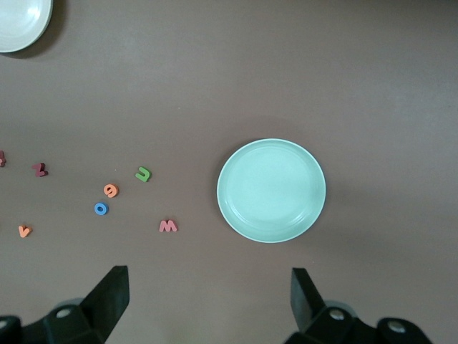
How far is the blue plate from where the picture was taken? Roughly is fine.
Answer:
53 centimetres
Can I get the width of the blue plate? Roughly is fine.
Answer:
20 centimetres
